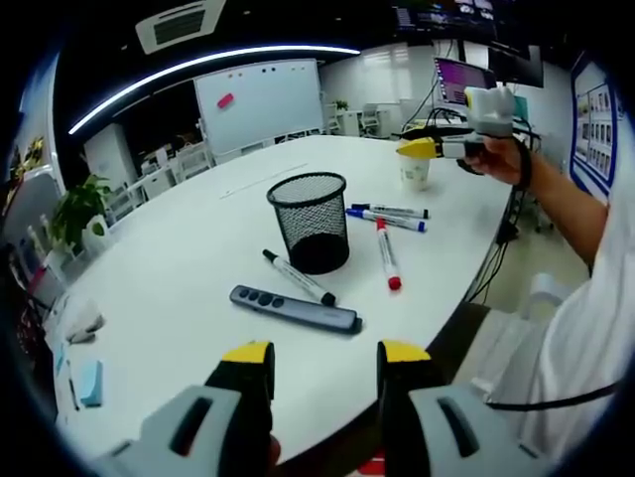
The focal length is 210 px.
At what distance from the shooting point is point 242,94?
1.030m

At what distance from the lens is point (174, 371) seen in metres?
0.154

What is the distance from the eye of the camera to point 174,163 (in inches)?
97.38

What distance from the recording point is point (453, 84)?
537 millimetres

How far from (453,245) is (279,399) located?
10.94 inches

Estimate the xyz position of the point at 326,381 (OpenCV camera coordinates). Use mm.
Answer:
(2, 116, 148)

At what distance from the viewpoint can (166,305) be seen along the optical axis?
0.770ft

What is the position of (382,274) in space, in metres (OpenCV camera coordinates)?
(0.067, 0.038, 0.236)

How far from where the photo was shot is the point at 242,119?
43.99 inches

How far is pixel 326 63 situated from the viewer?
449.3cm

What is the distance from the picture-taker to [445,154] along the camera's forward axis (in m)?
0.237

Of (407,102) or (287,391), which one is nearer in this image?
(287,391)

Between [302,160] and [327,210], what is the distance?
1.875ft

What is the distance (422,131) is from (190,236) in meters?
0.500

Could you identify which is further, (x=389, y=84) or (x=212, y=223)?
(x=389, y=84)

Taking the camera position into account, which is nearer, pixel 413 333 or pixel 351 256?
pixel 413 333

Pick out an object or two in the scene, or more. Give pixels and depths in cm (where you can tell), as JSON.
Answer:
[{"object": "grey laser pointer", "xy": [294, 306], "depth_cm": 20.3}, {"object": "black marker", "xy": [300, 276], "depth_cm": 23.5}, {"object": "red marker", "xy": [386, 253], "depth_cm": 24.7}, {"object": "black mesh pen holder", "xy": [310, 220]}]

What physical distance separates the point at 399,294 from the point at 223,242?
0.300 m
